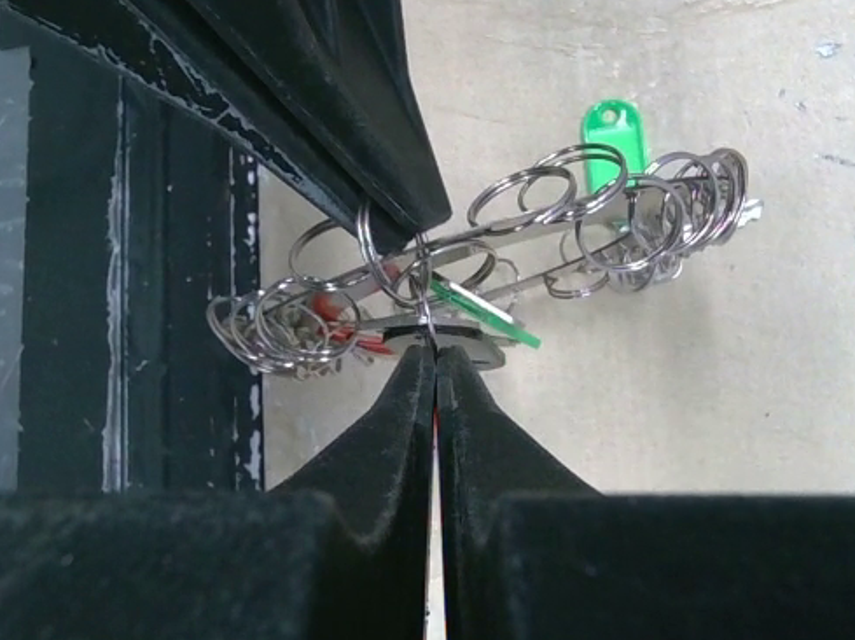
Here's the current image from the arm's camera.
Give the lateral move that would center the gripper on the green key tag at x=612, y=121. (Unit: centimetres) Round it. right 6 cm
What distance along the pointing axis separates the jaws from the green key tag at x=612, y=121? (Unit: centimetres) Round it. about 14 cm
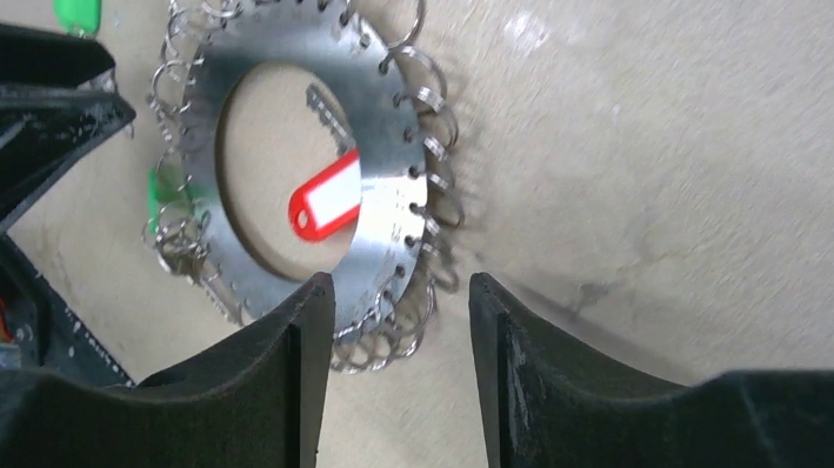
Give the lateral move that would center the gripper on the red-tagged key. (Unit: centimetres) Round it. left 3 cm
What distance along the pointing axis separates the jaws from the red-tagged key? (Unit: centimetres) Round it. about 4 cm
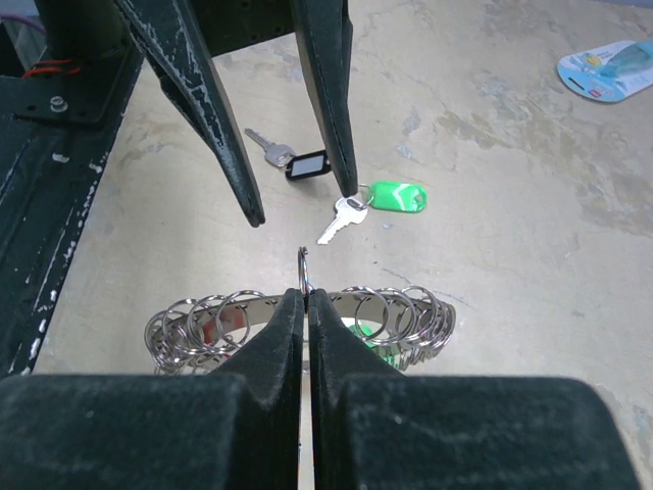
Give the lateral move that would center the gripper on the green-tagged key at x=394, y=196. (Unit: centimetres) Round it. right 7 cm
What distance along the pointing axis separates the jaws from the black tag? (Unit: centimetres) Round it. about 19 cm
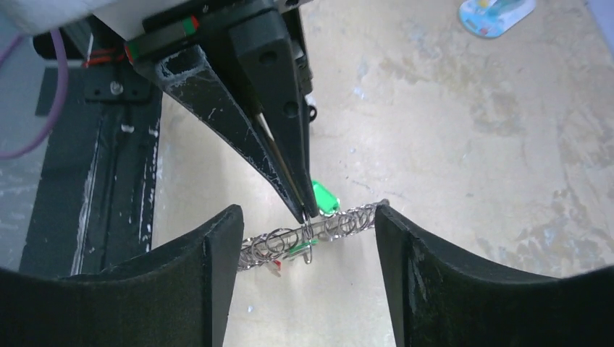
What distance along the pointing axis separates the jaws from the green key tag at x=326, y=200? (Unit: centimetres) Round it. about 12 cm
